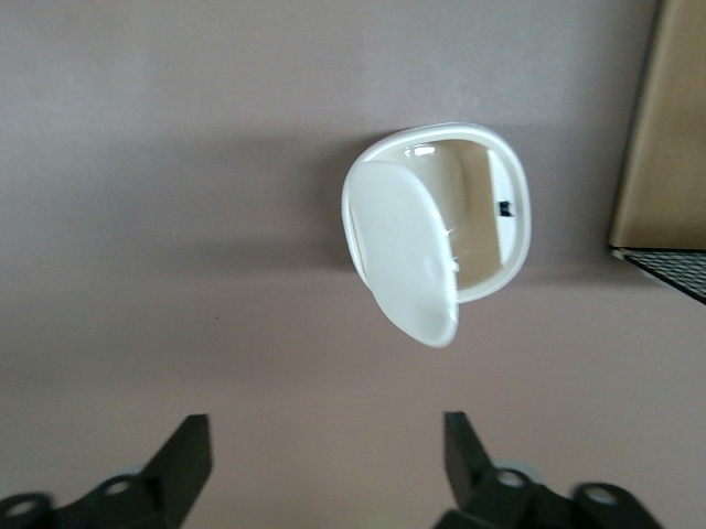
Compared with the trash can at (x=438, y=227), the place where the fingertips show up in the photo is lower.
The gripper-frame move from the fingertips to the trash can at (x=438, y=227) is 2in right, 2in up and 5in forward.
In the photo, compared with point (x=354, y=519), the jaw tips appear higher.
